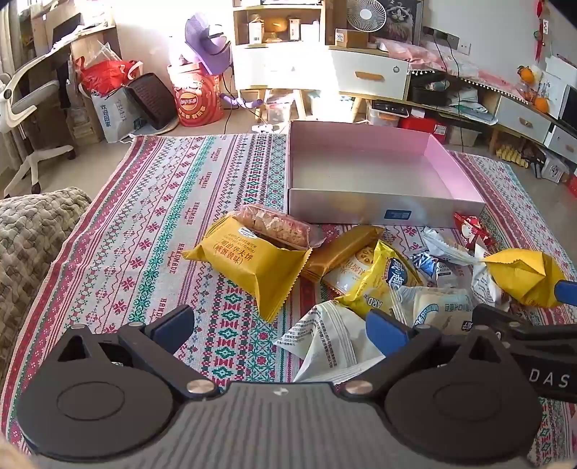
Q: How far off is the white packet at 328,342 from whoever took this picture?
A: Around 16.8 centimeters.
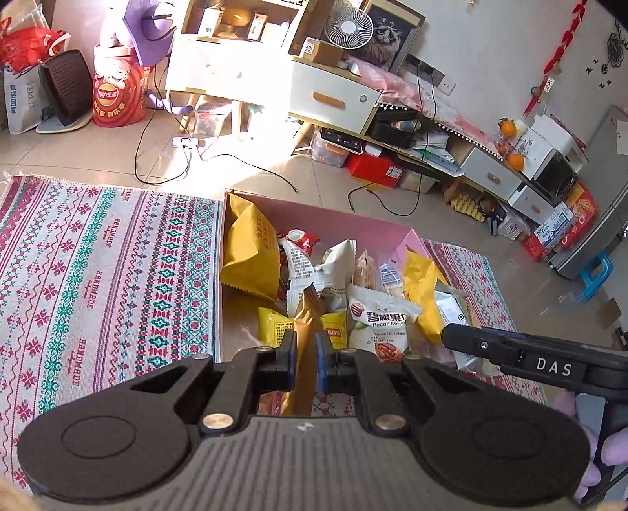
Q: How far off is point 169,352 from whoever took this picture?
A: Around 21.4 centimeters.
